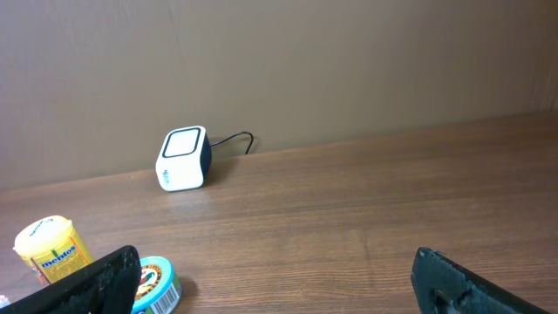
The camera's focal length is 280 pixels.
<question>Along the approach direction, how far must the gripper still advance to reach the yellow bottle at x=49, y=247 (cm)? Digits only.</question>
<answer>17.0</answer>
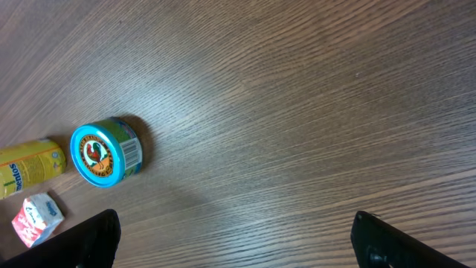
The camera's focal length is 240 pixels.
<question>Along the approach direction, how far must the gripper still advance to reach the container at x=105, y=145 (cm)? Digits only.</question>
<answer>14.7</answer>
